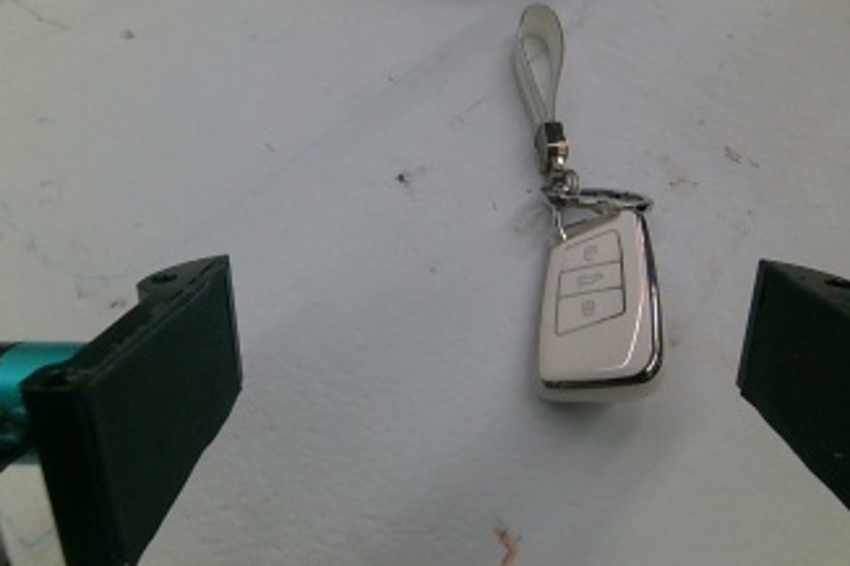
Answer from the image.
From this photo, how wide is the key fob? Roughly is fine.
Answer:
36 mm
